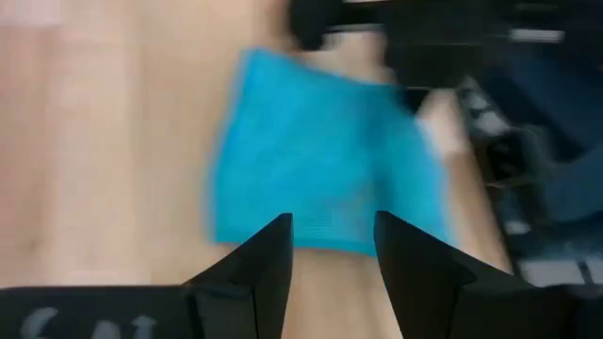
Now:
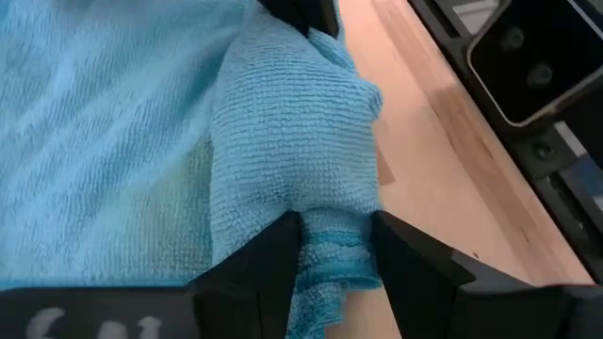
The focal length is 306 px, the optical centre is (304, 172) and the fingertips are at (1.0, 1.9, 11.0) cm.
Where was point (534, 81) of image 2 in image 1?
[504, 167]
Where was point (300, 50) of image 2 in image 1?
[416, 140]
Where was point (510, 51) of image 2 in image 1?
[498, 151]
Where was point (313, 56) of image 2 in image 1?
[420, 143]
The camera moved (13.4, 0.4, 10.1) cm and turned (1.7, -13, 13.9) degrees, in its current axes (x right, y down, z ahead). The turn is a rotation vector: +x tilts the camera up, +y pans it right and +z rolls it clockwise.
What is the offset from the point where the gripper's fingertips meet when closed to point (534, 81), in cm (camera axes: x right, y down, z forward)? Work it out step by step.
Match in image 1: (504, 167)
Lens distortion: small
Without the rotation = (504, 167) rotated by (-1.7, 13, -13.9) degrees = (613, 109)
Parallax in x = 613 - 534 = 79 px
Pixels from centre = 613 - 304 = 309 px
Depth = (focal length * move right - pixels from centre * move ahead) / parallax = (306 * 13.4 - 309 * 10.1) / 79 = (4100.4 - 3120.9) / 79 = 979.5 / 79 = 12.4 cm
Right of the camera: about 9.5 cm
Down from the camera: about -3.8 cm
Offset = (right, down, depth) - fingertips = (9.5, -3.8, 12.4) - (1.0, 1.9, 11.0) = (8.5, -5.7, 1.4) cm
Would the fingertips close on that exact spot? no
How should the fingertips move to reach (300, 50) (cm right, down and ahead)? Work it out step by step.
Match in image 1: (416, 140)
Lens distortion: small
Without the rotation = (416, 140) rotated by (-1.7, 13, -13.9) degrees = (490, 108)
Parallax in x = 490 - 300 = 190 px
Pixels from centre = 490 - 304 = 186 px
Depth = (focal length * move right - pixels from centre * move ahead) / parallax = (306 * 13.4 - 186 * 10.1) / 190 = (4100.4 - 1878.6) / 190 = 2221.8 / 190 = 11.7 cm
Right of the camera = (x - centre x) * depth / focal length = (300 - 304) * 11.7 / 306 = -0.2 cm
Down from the camera = (y - centre y) * depth / focal length = (50 - 172) * 11.7 / 306 = -4.7 cm
Offset = (right, down, depth) - fingertips = (-0.2, -4.7, 11.7) - (1.0, 1.9, 11.0) = (-1.2, -6.6, 0.7) cm
Would the fingertips close on that exact spot? no
